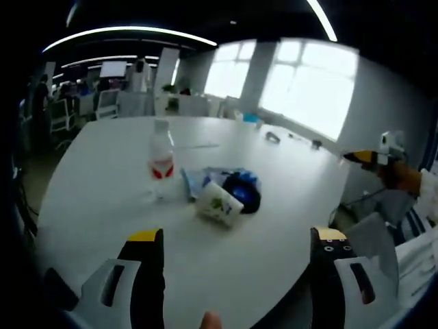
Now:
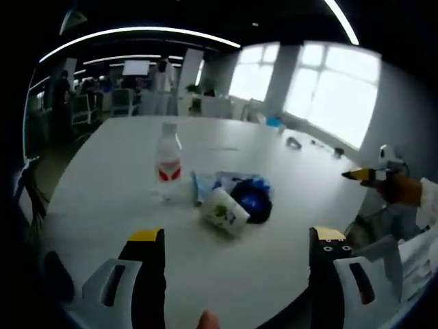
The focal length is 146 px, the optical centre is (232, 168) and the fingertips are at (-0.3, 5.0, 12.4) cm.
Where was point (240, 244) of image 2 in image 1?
[236, 234]
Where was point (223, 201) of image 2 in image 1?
[218, 194]
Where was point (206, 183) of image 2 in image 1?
[196, 179]
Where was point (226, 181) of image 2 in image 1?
[216, 176]
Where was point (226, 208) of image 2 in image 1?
[222, 200]
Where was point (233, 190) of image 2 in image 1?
[223, 183]
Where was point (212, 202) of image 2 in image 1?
[207, 196]
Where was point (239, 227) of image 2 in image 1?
[234, 217]
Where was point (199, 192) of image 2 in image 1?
[191, 189]
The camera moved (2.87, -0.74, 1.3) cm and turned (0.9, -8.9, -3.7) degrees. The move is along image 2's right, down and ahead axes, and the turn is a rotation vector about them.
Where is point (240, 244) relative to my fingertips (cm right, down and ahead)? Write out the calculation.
In image 1: (236, 234)
Lens distortion: small
With the camera's turn undone = (236, 234) rotated by (-0.9, 8.9, 3.7) degrees = (255, 239)
Disparity in x = 255 - 240 = 15 px
Pixels from centre = 255 - 232 = 23 px
Depth = (focal length · move right - pixels from centre · move ahead) / disparity = (146 · 2.87 - 23 · 1.3) / 15 = (419.02 - 29.9) / 15 = 389.12 / 15 = 25.9 cm
Right of the camera ≈ 1.5 cm
Down from the camera ≈ 14.9 cm
Offset = (right, down, depth) - fingertips = (1.5, 14.9, 25.9) - (-0.3, 5.0, 12.4) = (1.8, 9.9, 13.5) cm
Between the fingers? no
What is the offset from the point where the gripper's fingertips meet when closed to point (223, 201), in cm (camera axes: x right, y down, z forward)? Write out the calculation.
In image 1: (218, 194)
Lens distortion: small
With the camera's turn undone = (218, 194) rotated by (-0.9, 8.9, 3.7) degrees = (239, 196)
Disparity in x = 239 - 223 = 16 px
Pixels from centre = 239 - 232 = 7 px
Depth = (focal length · move right - pixels from centre · move ahead) / disparity = (146 · 2.87 - 7 · 1.3) / 16 = (419.02 - 9.1) / 16 = 409.92 / 16 = 25.6 cm
Right of the camera ≈ -1.7 cm
Down from the camera ≈ 5.9 cm
Offset = (right, down, depth) - fingertips = (-1.7, 5.9, 25.6) - (-0.3, 5.0, 12.4) = (-1.4, 0.9, 13.2) cm
Between the fingers? no
